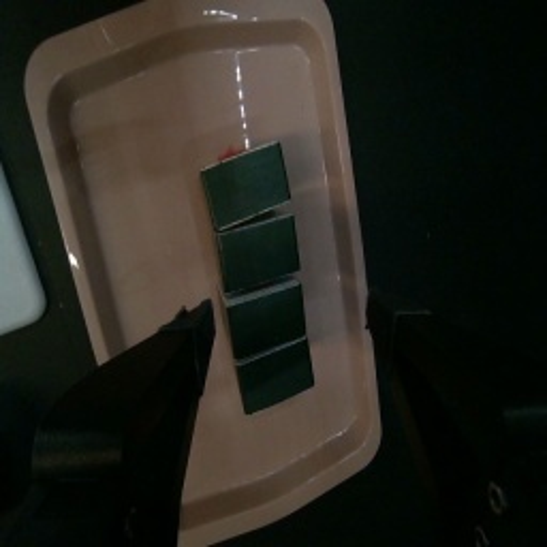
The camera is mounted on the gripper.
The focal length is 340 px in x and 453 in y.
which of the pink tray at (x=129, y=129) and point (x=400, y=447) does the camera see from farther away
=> point (x=400, y=447)
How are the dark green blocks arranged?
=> Lined up in a row
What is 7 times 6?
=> It's 42
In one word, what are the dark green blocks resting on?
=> Tray
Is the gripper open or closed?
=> The gripper is open.
